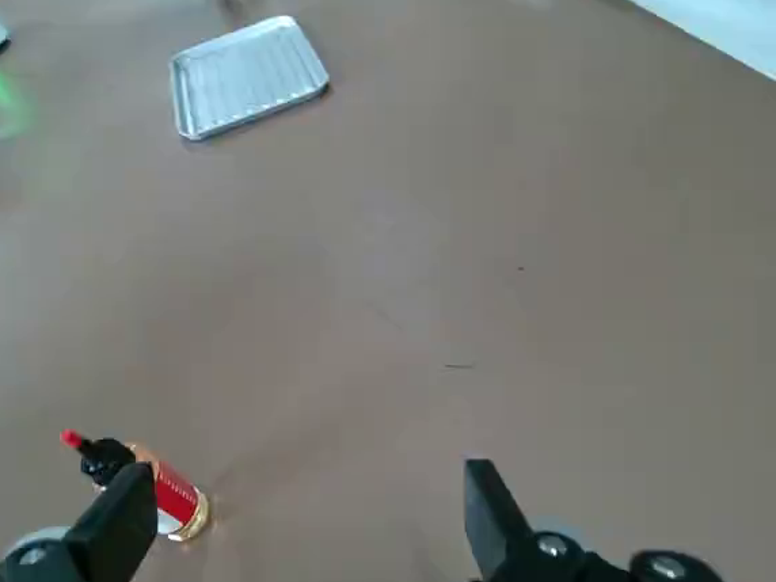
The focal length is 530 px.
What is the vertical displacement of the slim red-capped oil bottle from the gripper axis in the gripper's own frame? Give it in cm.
down by 9.9 cm
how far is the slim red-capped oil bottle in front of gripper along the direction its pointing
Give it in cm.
about 14.6 cm
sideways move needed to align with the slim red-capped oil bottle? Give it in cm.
left by 8.7 cm
